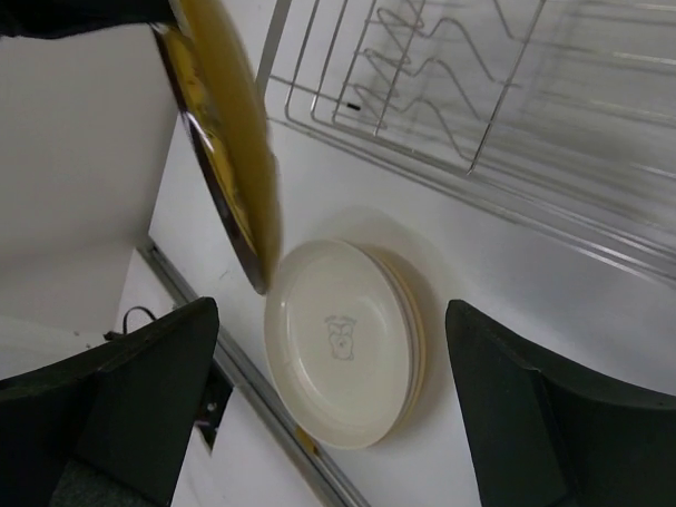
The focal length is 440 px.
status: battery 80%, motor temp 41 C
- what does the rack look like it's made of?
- Metal wire
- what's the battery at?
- 80%
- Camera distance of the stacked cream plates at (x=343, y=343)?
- Approximately 433mm
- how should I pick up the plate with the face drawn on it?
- Grip it gently by the rim and lift it straight up so it doesn't slide or chip.
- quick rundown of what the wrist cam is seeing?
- A small stack of plates sits on a white surface next to an empty-looking wire rack. A shiny yellow item with a dark edge hangs into view at the upper left, and two dark gripper fingers show at the bottom corners.
